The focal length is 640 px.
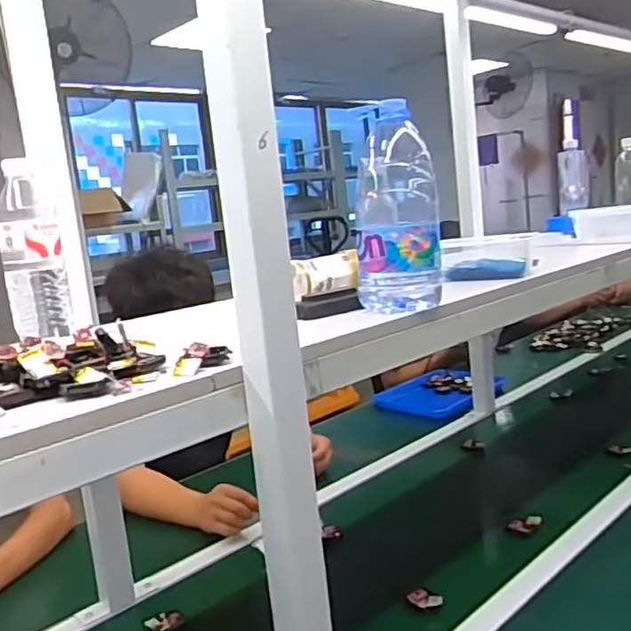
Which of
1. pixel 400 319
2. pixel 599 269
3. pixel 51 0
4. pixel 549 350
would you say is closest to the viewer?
pixel 400 319

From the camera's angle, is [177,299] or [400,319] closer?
[400,319]

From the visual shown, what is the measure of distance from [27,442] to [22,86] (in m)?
0.558

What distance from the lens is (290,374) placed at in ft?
1.855

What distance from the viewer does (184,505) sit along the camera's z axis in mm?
1095

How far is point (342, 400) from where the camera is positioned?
288.4 centimetres

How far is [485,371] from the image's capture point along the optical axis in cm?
143.9

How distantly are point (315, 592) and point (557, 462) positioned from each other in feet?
3.206

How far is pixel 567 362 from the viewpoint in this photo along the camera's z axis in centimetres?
166.6

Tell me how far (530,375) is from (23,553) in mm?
1196

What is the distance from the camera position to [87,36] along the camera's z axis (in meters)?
2.408

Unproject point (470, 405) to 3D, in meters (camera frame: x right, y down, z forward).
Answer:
(0.360, 0.210, 1.497)

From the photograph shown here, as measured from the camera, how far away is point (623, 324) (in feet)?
6.191

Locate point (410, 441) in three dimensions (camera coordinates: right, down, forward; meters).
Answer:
(0.220, 0.292, 1.492)

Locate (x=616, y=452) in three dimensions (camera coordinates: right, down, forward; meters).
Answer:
(0.545, 0.248, 1.169)

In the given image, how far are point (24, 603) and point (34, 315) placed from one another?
52.3cm

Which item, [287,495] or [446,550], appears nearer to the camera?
[287,495]

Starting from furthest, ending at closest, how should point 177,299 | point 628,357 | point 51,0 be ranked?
point 51,0
point 628,357
point 177,299

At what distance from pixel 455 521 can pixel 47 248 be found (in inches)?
39.47

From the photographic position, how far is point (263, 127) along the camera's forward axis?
0.531m

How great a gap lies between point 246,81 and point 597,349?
4.945 feet

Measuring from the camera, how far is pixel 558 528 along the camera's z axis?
1.239 m
